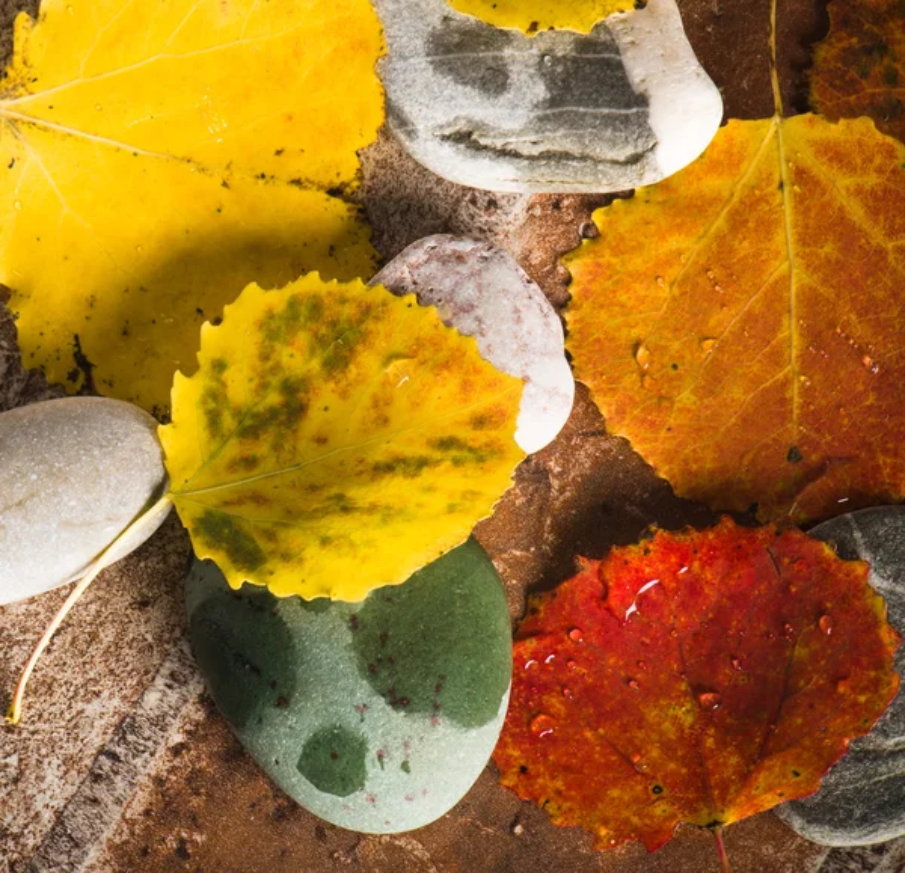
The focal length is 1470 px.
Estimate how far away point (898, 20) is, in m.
0.20
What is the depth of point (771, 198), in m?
0.20
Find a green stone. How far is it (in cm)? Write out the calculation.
Position in the image: (362, 688)
Endpoints: (199, 664), (504, 703)
Size in pixels = sqrt((504 - 199)^2 + (703 - 664)^2) = 307 px
True size: about 4.1 cm
Depth = focal length * true size / size in pixels = 1470 * 4.1 / 307 = 19.6 cm
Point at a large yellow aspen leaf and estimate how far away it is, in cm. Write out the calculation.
Position in the image: (335, 438)
Endpoints: (169, 468), (516, 407)
Size in pixels = sqrt((516 - 169)^2 + (468 - 407)^2) = 352 px
True size: about 4.4 cm
Depth = focal length * true size / size in pixels = 1470 * 4.4 / 352 = 18.4 cm
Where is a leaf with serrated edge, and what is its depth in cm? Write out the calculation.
Position in the image: (693, 682)
Endpoints: (493, 757), (883, 606)
Size in pixels = sqrt((883 - 493)^2 + (757 - 606)^2) = 418 px
True size: about 5.7 cm
Depth = focal length * true size / size in pixels = 1470 * 5.7 / 418 = 20.0 cm
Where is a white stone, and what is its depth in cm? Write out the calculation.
Position in the image: (493, 321)
Endpoints: (424, 238), (569, 412)
Size in pixels = sqrt((569 - 424)^2 + (412 - 238)^2) = 226 px
True size: about 3.0 cm
Depth = focal length * true size / size in pixels = 1470 * 3.0 / 226 = 19.5 cm
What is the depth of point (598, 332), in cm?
20.3
